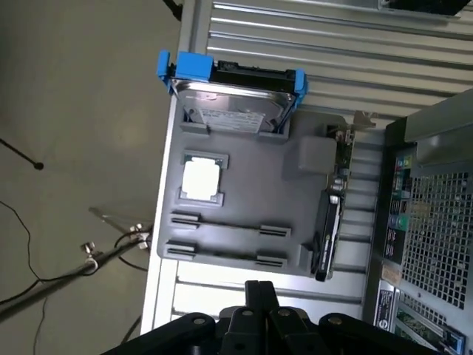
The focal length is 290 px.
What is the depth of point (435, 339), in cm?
25.1
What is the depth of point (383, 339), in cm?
9.0
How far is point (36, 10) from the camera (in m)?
1.29
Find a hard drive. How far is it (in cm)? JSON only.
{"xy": [227, 96], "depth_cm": 23.0}
